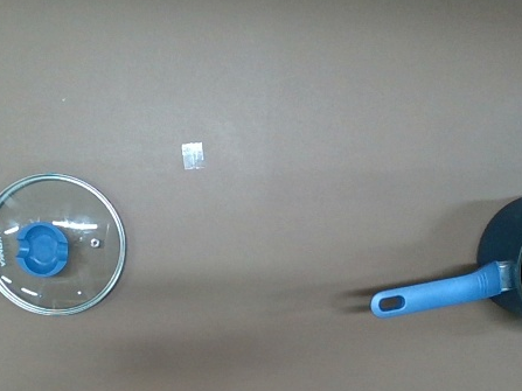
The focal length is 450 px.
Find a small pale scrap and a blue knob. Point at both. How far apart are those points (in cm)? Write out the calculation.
Small pale scrap: pixel (192, 149), depth ≈ 54.5 cm
Blue knob: pixel (43, 244), depth ≈ 50.4 cm
Gap across the image ≈ 20.0 cm
Depth gap = 54.5 - 50.4 = 4.1 cm
Straight-line distance = √(gap across the image² + depth gap²) = √(20.0² + 4.1²) = 20.4 cm
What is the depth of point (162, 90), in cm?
53.4
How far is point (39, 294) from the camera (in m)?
0.557
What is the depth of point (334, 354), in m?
0.586
